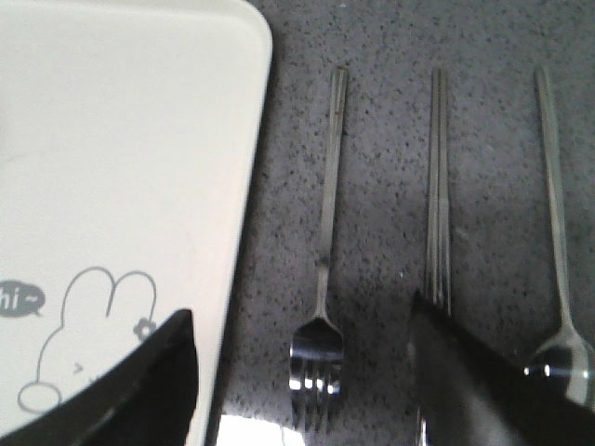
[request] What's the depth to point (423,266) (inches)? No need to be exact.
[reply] Approximately 9 inches.
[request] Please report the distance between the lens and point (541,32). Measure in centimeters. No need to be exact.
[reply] That's 26 centimeters.
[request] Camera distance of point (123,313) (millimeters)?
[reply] That's 231 millimeters.
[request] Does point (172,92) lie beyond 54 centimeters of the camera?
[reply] No.
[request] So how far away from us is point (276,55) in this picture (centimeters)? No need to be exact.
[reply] It's about 27 centimeters away.
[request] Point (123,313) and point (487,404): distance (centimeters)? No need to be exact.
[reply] 20 centimeters or so.
